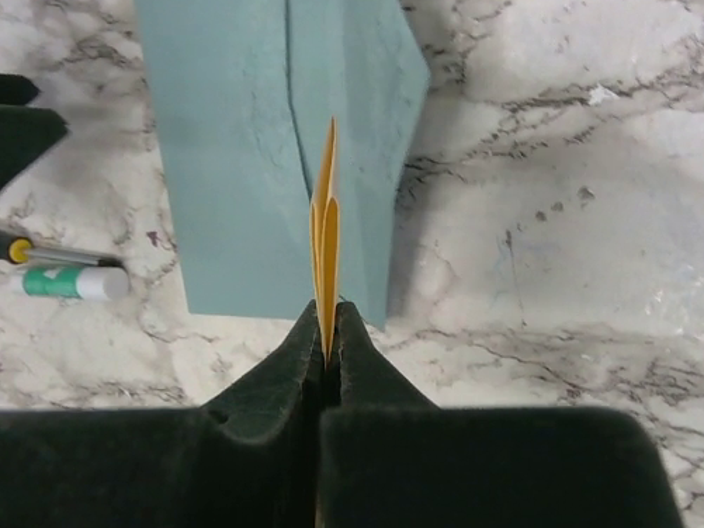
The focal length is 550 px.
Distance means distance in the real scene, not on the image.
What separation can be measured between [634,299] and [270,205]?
0.550ft

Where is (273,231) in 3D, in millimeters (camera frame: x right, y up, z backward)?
(-39, 17, -275)

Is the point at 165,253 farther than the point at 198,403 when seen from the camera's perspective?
No

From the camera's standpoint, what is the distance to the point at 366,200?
0.248m

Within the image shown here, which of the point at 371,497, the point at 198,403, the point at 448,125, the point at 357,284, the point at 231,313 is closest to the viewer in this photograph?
the point at 371,497

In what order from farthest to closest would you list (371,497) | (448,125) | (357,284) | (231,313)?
1. (231,313)
2. (357,284)
3. (448,125)
4. (371,497)

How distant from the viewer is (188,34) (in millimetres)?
264

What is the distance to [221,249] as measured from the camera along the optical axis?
292 millimetres

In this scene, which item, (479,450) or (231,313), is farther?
(231,313)

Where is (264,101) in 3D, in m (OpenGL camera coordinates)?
(-0.041, 0.077, -0.257)

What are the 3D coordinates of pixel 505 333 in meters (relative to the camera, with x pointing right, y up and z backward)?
(0.067, -0.030, -0.243)

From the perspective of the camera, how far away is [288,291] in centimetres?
28.2

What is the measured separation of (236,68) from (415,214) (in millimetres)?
110

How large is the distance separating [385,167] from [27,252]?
24.5 centimetres

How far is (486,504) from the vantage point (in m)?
0.031

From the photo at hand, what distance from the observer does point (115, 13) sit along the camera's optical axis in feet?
0.915

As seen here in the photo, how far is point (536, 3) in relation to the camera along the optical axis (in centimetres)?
20.1

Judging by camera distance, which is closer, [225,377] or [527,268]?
[527,268]

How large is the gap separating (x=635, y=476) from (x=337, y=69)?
23.0 centimetres

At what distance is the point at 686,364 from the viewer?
21.6cm

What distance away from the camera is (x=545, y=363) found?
0.785 feet

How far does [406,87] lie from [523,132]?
0.051 m
